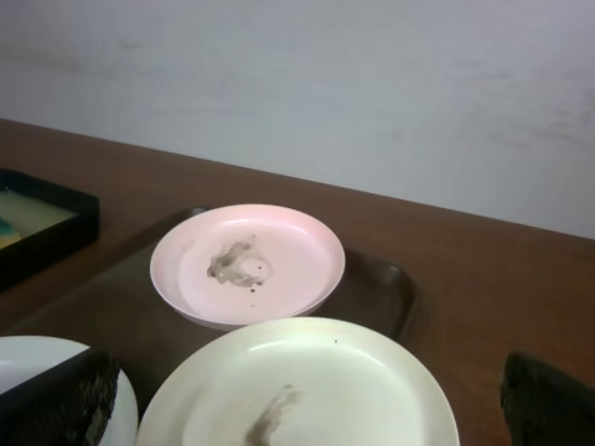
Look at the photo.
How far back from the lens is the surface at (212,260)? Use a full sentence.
The surface at (212,260) appears at a camera distance of 0.423 m.
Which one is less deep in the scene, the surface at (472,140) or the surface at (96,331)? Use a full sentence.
The surface at (472,140) and the surface at (96,331) differ in depth, and the closer of them is the surface at (96,331).
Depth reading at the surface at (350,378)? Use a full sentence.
Judging by eye, the surface at (350,378) is 0.303 m from the camera.
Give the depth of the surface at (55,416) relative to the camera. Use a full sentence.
The surface at (55,416) has a depth from the camera of 0.075 m.
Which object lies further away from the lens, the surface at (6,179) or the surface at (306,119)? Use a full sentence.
Of the surface at (6,179) and the surface at (306,119), the more distant from the viewpoint is the surface at (306,119).
